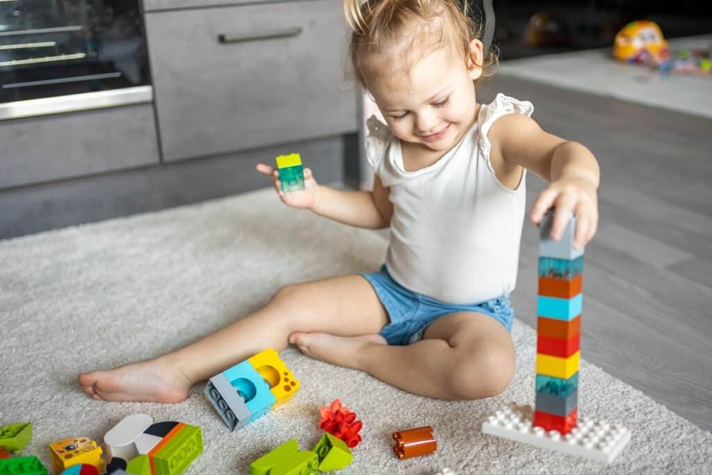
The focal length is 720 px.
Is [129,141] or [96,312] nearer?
[96,312]

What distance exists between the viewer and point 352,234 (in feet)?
5.10

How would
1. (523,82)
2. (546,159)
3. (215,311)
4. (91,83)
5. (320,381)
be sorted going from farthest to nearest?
(523,82) > (91,83) > (215,311) > (320,381) > (546,159)

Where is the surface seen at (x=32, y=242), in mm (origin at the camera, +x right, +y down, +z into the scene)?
(-701, 11, 1559)

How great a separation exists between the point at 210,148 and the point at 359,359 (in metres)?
0.82

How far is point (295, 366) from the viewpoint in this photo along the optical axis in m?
1.08

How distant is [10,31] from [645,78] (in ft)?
7.84

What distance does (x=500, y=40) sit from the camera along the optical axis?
341 centimetres

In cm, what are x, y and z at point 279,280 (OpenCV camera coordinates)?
(-15, 8, 137)

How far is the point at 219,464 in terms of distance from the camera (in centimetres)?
88

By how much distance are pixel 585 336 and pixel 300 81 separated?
0.94 m

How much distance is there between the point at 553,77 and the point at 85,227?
206 cm

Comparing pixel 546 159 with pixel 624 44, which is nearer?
pixel 546 159

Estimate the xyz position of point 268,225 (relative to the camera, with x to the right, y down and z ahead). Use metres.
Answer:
(-0.20, -0.03, 1.62)

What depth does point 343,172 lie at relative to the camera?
1.92 meters

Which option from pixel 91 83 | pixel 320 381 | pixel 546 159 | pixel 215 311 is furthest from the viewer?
pixel 91 83

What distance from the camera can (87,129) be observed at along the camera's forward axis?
1545mm

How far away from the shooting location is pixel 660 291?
129 cm

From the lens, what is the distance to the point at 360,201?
1.19 m

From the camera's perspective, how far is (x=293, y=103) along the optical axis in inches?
68.6

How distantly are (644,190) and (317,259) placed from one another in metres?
0.86

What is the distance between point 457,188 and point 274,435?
0.42 m

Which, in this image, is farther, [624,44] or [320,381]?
[624,44]
